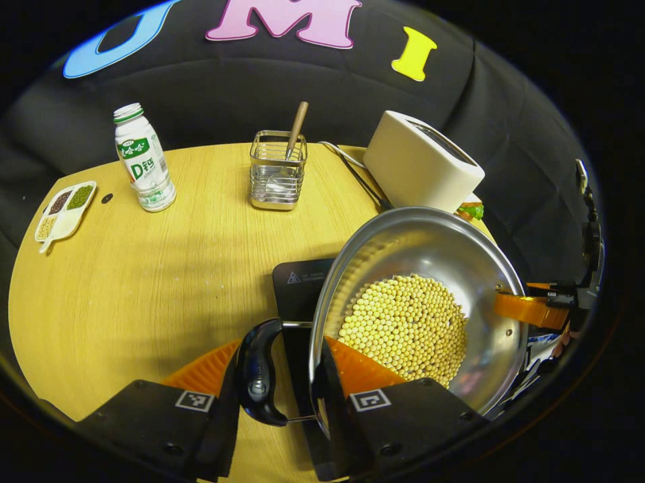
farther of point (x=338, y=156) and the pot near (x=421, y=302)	point (x=338, y=156)
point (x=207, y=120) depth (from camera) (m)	0.391
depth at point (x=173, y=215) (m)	0.274
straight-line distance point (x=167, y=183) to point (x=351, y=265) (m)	0.297
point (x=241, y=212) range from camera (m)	0.310
